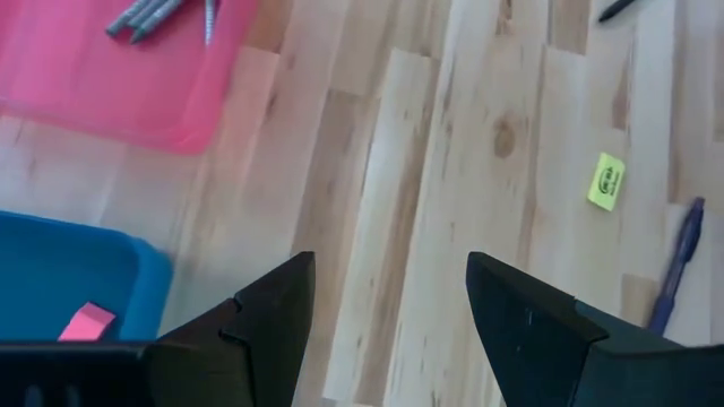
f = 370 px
Is the pink eraser at pixel (88, 322) further away from the camera than pixel (556, 388)? Return a boolean. Answer: True
I'd like to know how much farther pixel (58, 215) is than pixel (494, 340) from where the camera is. Report lengths in cm. A rough figure will do. Leave out the unit. Answer: 17
Which lies at the greater depth: pixel (29, 237) or pixel (489, 101)? Answer: pixel (489, 101)
